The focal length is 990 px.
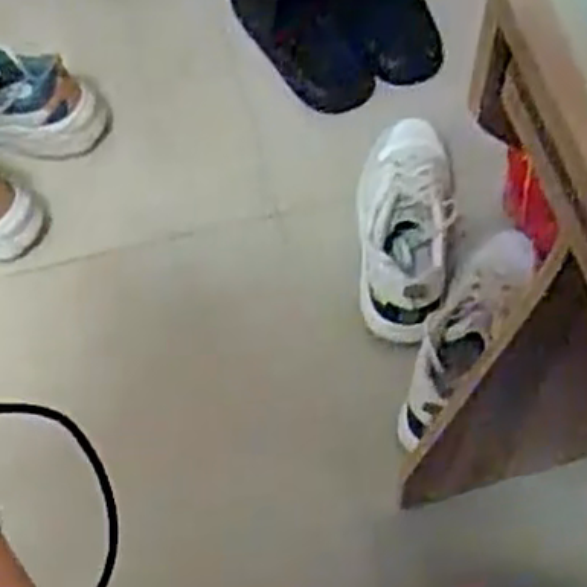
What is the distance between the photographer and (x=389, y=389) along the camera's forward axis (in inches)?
50.39

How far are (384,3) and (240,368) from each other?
1.641 feet

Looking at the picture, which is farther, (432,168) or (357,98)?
(357,98)

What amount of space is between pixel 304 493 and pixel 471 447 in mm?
480

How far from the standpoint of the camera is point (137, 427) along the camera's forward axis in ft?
4.290

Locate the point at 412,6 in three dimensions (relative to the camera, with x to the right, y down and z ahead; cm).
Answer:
(15.1, -36.1, 132.6)

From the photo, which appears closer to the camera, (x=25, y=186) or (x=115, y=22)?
(x=25, y=186)

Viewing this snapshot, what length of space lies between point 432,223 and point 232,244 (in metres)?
0.259

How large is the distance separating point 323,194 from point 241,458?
37.6 centimetres

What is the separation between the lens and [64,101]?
47.75 inches

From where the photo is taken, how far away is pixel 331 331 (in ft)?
4.128

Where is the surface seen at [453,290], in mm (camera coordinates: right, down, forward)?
(166, -1, 1039)

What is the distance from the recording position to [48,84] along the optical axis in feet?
3.993

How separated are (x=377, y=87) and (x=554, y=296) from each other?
62.0cm

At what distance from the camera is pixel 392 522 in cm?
132.1

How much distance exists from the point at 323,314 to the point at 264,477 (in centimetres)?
25.4

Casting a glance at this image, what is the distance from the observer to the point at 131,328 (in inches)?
49.56

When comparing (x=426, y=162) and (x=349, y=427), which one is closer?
(x=426, y=162)

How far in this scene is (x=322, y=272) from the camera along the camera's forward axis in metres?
1.226

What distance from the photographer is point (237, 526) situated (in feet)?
4.410

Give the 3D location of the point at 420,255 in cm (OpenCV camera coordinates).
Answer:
(13.7, -3.9, 109.2)
